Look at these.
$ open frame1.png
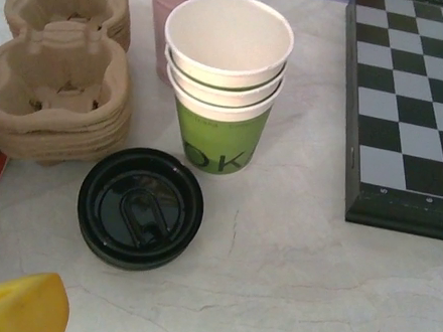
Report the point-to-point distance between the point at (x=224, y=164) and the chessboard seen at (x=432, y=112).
22.4 centimeters

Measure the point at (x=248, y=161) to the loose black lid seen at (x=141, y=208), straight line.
10.7 centimeters

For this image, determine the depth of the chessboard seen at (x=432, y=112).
38.4 centimeters

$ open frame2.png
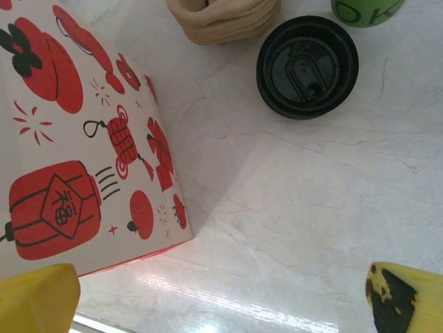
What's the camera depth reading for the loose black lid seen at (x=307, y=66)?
28.1 centimeters

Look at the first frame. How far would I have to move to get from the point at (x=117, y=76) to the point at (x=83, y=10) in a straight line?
14.9 centimeters

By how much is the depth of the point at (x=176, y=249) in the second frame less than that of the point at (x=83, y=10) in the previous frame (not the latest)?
9.5 centimeters

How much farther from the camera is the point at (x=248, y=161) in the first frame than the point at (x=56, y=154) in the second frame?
21.9 centimeters

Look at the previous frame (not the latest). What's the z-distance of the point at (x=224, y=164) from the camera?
33.9 centimeters

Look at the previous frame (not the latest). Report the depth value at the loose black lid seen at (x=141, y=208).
31.8 centimeters

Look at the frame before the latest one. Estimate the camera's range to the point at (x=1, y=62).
32.3 centimeters

